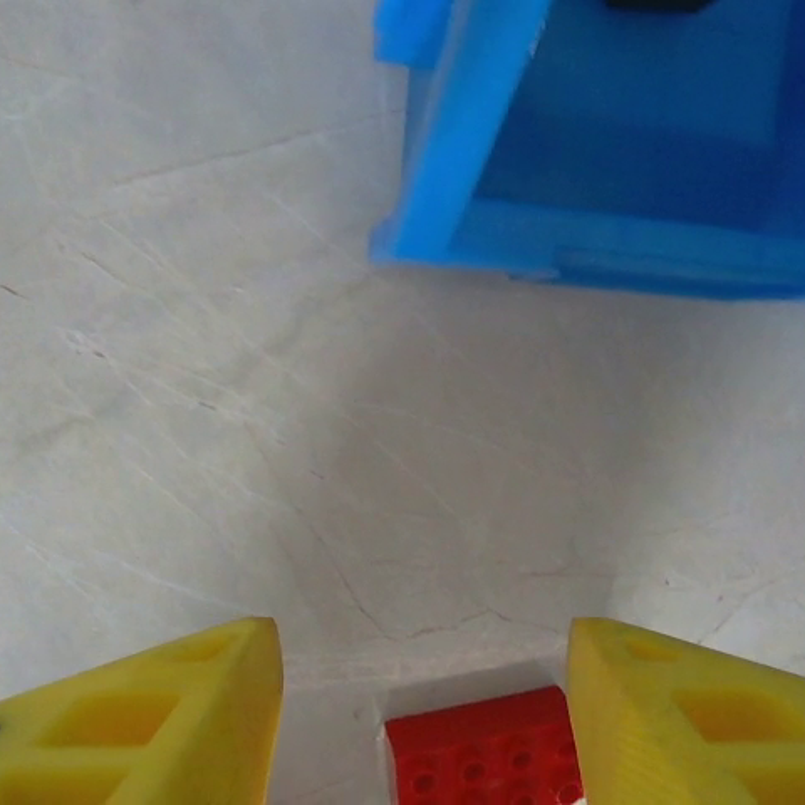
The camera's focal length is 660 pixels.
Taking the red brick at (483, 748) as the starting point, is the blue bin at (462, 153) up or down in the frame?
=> Up
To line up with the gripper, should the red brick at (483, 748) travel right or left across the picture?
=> Left
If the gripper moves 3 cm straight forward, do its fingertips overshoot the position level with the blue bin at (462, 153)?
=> No
